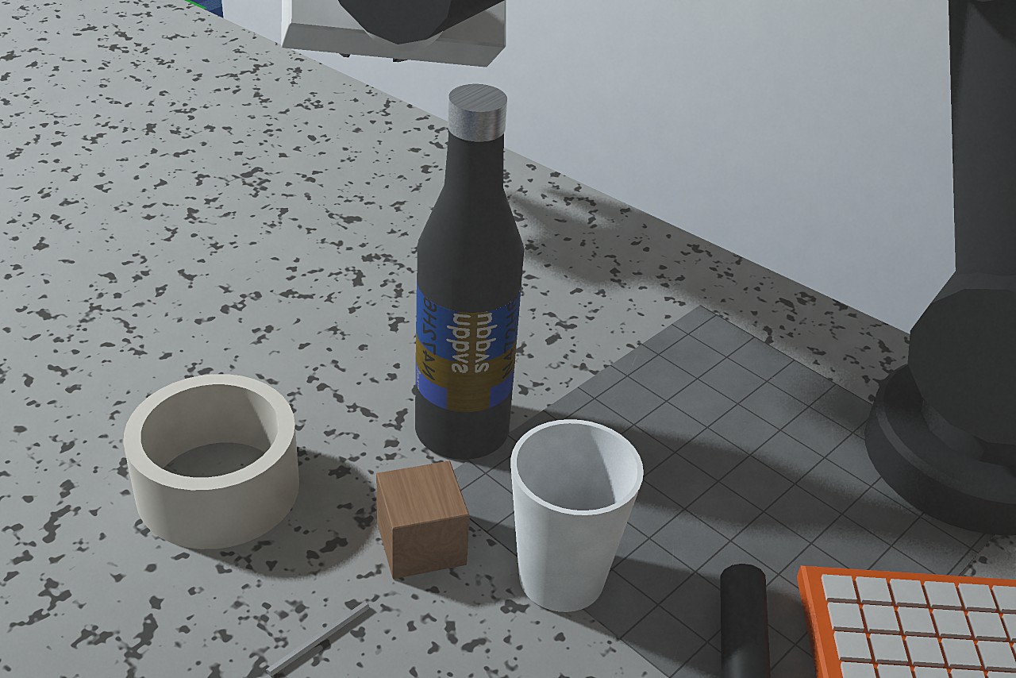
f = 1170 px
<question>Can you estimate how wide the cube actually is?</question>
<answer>5.2 centimetres.</answer>
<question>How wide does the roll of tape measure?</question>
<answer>9.0 centimetres.</answer>
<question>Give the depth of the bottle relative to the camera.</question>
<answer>63.9 centimetres.</answer>
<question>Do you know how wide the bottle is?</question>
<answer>5.8 centimetres.</answer>
